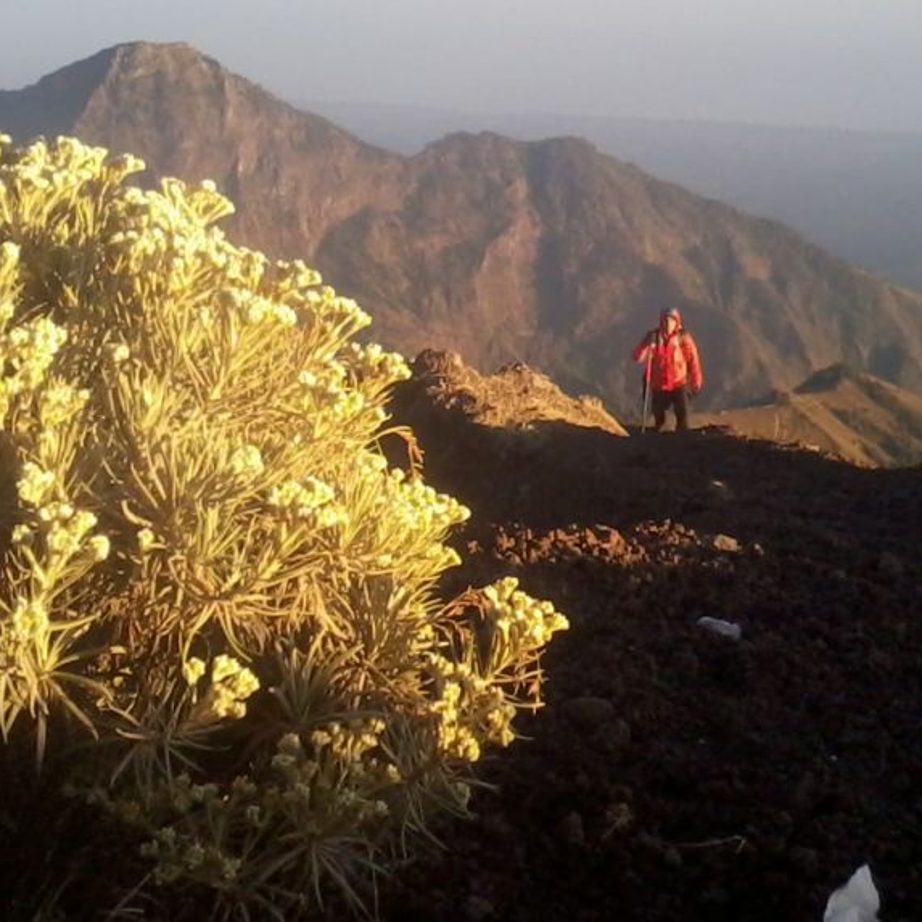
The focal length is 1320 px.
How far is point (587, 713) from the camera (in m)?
4.21
